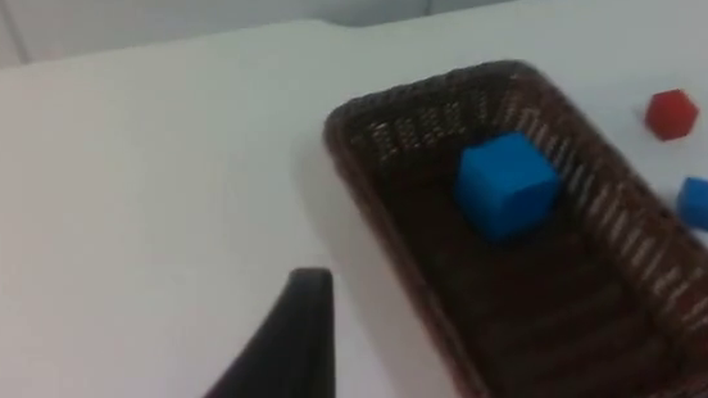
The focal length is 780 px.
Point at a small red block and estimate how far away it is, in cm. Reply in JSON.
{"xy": [671, 112], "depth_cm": 65.6}
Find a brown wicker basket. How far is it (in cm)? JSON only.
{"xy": [427, 112], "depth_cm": 62.0}
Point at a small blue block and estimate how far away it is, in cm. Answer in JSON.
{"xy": [703, 203], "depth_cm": 58.5}
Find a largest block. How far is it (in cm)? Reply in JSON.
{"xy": [504, 184], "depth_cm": 54.6}
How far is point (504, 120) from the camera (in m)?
0.644
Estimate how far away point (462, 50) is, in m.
0.754
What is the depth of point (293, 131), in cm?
67.1
